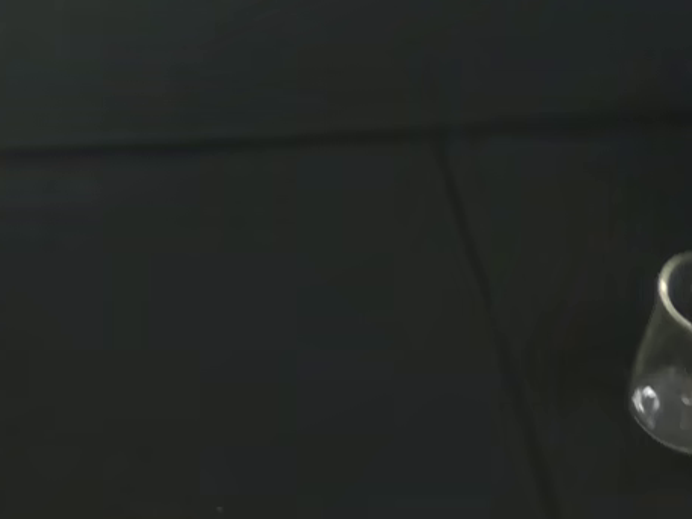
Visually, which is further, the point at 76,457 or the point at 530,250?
the point at 530,250

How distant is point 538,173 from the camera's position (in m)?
0.694

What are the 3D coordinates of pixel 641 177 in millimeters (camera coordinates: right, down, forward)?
(217, -61, 695)

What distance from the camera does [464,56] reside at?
2.634ft

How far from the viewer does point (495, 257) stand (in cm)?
63.0

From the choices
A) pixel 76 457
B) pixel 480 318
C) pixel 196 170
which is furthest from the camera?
pixel 196 170

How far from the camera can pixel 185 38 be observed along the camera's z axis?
811 mm

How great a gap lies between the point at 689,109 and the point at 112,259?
469 millimetres

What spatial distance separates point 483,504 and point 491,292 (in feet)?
0.505

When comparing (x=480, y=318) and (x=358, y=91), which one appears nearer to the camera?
(x=480, y=318)

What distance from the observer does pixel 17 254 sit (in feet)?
2.020

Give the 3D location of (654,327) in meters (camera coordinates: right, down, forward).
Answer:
(0.159, 0.035, 0.490)

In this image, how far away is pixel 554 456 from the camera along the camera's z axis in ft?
1.714

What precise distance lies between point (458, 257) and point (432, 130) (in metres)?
0.141

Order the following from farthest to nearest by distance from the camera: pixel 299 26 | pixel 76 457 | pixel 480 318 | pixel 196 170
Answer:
1. pixel 299 26
2. pixel 196 170
3. pixel 480 318
4. pixel 76 457

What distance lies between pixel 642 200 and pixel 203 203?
31.5cm

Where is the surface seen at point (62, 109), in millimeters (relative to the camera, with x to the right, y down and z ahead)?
(-227, -120, 731)

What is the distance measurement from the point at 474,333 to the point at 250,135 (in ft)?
0.820

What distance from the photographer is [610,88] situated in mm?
774

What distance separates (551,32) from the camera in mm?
835

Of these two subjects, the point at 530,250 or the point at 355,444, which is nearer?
the point at 355,444

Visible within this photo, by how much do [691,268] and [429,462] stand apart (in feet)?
0.571

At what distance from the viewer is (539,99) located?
761 mm
